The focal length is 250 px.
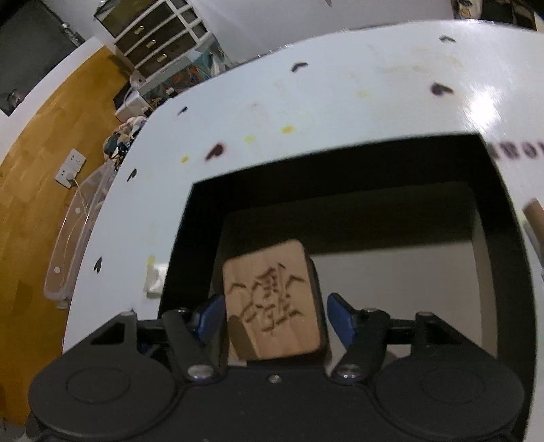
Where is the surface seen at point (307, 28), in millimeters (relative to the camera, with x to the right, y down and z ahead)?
(138, -949, 864)

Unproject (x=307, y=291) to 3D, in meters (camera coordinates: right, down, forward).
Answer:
(0.018, 0.033, 0.147)

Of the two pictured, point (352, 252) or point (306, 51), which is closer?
point (352, 252)

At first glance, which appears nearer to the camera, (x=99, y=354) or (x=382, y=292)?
(x=99, y=354)

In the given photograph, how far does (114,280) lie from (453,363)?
1.240 feet

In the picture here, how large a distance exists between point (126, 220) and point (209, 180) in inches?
10.39

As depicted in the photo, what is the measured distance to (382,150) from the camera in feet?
0.441

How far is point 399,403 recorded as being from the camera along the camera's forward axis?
0.041 metres

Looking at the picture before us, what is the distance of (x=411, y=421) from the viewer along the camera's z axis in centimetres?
3.5

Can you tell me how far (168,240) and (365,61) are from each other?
361 millimetres

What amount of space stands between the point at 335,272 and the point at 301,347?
66 millimetres

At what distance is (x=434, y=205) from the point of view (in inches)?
6.41

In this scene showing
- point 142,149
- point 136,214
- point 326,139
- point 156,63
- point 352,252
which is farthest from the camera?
point 156,63

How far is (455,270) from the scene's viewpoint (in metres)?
0.139

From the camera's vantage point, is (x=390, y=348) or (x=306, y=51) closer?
(x=390, y=348)

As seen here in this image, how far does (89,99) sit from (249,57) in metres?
0.838

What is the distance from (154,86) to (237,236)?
1088 millimetres

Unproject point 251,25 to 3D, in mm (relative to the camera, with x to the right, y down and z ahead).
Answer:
(-122, -980, 872)

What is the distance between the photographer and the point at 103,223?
398 millimetres

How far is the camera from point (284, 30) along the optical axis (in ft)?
2.914

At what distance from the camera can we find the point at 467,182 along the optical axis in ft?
0.438

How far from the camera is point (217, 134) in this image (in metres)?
0.341

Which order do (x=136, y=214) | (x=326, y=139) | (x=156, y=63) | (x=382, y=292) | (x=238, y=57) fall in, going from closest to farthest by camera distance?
(x=382, y=292)
(x=326, y=139)
(x=136, y=214)
(x=156, y=63)
(x=238, y=57)
